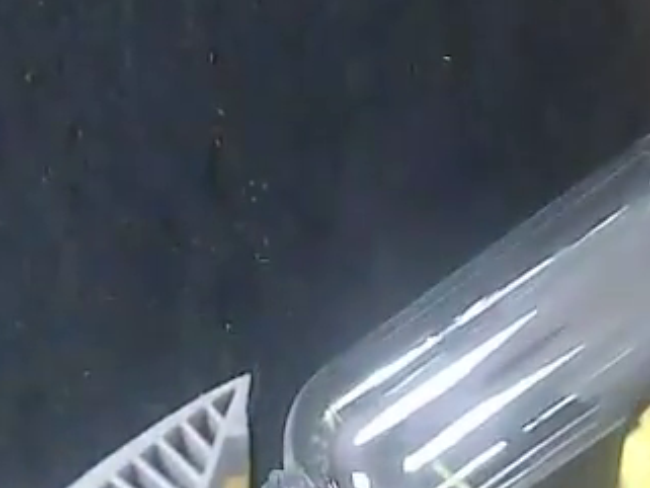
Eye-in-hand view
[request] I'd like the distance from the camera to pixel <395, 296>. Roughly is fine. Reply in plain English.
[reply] Approximately 20 cm.
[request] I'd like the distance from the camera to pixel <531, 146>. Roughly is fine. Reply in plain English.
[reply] Approximately 20 cm.
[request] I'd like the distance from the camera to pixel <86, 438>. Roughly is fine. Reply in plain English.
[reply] Approximately 21 cm.
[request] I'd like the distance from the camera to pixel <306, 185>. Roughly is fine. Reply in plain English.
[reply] Approximately 21 cm.
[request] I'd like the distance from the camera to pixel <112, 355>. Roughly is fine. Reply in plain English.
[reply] Approximately 21 cm.
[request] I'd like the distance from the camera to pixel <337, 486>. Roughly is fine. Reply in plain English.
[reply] Approximately 17 cm.
